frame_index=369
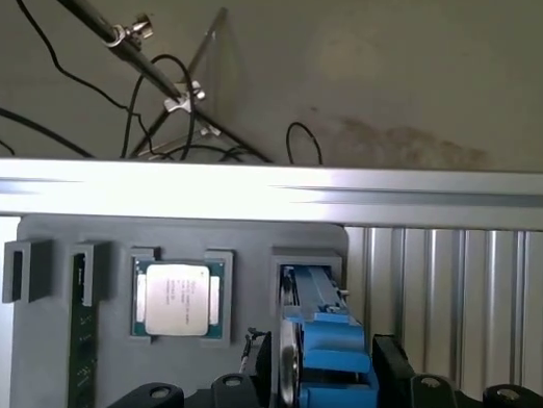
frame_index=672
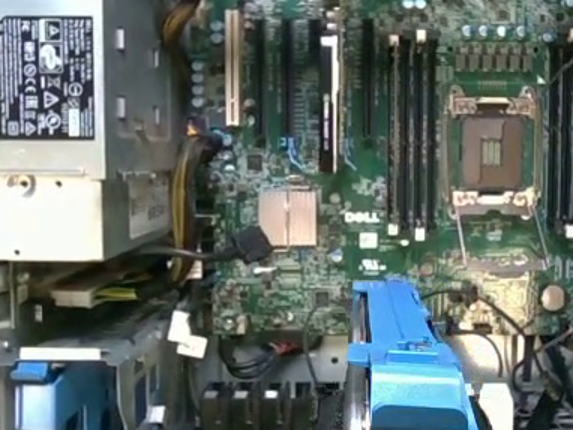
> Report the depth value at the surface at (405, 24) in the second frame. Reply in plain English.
Around 44.0 cm.
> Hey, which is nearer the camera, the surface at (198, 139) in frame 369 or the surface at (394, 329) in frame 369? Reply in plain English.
I'd say the surface at (394, 329) in frame 369.
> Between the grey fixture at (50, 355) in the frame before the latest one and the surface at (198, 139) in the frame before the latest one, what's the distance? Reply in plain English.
~83.7 cm
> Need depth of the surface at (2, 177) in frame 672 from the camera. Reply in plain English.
32.9 cm from the camera.
